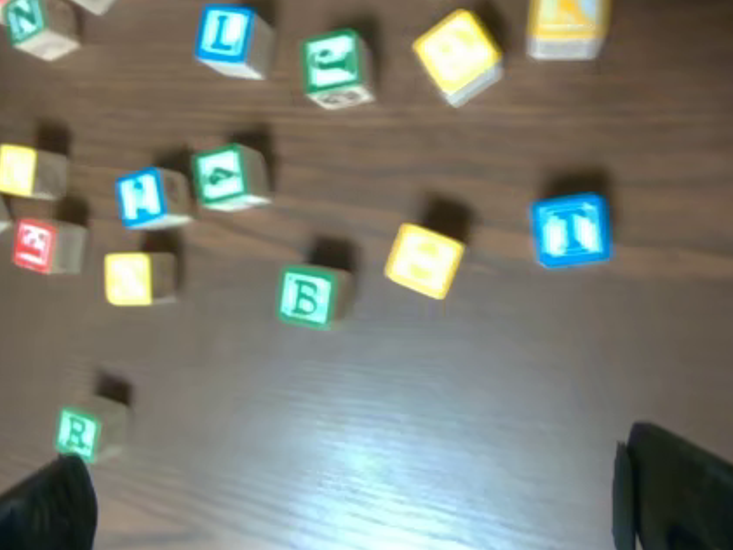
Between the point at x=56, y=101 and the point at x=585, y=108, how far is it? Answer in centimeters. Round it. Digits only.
33
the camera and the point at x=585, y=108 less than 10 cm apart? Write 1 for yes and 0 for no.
0
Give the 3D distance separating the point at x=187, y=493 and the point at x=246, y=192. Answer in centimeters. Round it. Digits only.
20
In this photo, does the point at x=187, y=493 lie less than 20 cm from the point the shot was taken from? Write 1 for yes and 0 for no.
0
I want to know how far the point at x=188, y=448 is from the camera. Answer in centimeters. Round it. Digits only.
36
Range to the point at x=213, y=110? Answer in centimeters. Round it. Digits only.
34
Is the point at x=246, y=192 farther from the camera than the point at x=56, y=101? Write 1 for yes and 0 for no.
0
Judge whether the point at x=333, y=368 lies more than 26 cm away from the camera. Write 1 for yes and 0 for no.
1
